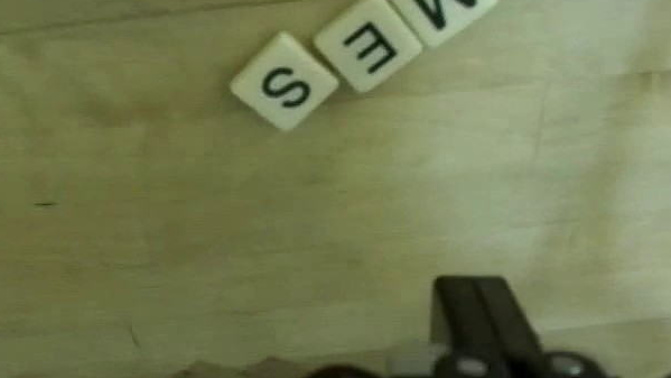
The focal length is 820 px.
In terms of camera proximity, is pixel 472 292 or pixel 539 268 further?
pixel 539 268

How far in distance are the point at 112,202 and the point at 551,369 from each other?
12.8cm

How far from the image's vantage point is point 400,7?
0.600ft

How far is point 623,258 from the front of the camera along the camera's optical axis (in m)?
0.247

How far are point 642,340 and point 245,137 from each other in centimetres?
15.4

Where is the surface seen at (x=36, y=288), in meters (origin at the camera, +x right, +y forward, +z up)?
(-0.084, 0.227, -0.028)

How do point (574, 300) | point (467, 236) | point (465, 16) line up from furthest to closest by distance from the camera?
point (574, 300) > point (467, 236) > point (465, 16)

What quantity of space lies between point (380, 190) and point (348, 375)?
104 mm

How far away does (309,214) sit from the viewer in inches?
8.74

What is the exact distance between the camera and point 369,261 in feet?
0.771

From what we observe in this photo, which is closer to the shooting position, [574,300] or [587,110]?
[587,110]

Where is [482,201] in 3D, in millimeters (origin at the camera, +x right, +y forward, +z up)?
(40, 226, -4)

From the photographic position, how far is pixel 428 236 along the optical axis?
9.12 inches

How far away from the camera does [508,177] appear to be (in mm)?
222

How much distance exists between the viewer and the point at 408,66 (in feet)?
0.647

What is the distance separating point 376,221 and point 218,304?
5.3 cm

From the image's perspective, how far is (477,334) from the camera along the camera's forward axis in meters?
0.139

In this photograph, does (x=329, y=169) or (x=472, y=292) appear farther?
(x=329, y=169)

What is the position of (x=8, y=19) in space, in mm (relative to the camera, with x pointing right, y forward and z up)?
(-70, 178, 36)

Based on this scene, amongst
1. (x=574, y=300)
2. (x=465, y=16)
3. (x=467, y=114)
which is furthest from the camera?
(x=574, y=300)

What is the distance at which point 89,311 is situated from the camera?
9.23 inches

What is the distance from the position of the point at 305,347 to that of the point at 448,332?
114mm

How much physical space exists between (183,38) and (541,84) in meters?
0.087
